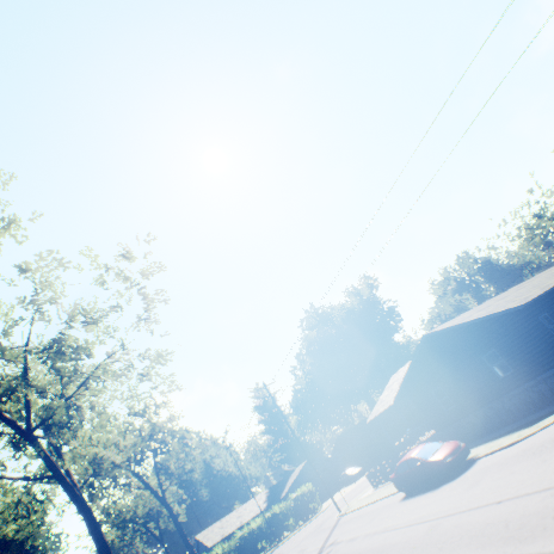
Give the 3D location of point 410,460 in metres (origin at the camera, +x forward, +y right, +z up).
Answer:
(17.99, 6.83, -9.41)

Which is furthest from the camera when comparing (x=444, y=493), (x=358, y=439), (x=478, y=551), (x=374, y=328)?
(x=374, y=328)

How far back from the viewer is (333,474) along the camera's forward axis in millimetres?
52862

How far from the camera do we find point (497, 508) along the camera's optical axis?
9444 mm

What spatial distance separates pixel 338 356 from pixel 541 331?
58697 mm

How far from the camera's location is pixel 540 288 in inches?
854

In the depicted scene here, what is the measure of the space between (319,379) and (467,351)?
56.5 m

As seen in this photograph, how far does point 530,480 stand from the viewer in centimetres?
967

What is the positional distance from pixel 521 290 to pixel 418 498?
652 inches

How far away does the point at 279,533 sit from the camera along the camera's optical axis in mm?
37530

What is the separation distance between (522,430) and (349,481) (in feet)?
122

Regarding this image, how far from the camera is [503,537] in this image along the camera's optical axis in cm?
773

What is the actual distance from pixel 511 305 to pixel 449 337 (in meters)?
4.32

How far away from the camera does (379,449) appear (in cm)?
5371

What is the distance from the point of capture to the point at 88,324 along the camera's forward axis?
21663mm

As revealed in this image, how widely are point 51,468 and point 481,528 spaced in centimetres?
2029

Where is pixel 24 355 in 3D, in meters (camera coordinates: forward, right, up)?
(19.13, -11.86, -3.91)

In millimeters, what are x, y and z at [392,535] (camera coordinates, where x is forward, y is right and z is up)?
(13464, 4493, -10081)

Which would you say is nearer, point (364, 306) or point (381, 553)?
point (381, 553)

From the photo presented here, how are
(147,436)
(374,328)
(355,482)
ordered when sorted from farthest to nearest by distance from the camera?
1. (374,328)
2. (147,436)
3. (355,482)

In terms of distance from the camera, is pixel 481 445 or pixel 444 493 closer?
pixel 444 493

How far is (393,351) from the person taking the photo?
231 ft

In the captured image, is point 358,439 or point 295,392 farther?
point 295,392
